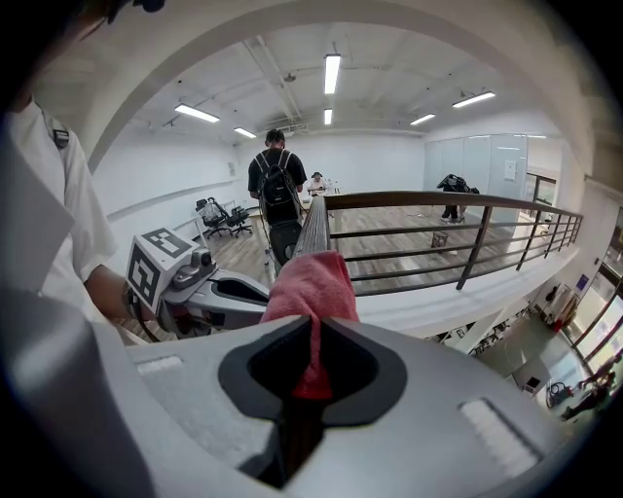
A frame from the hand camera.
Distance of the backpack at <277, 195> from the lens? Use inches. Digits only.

44.0

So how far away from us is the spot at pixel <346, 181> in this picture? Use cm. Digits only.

524.5

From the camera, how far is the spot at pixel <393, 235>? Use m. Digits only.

2.330

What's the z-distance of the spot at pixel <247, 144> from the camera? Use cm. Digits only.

479.3

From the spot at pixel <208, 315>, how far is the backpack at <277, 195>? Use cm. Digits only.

110.3

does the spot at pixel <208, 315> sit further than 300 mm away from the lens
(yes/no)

No

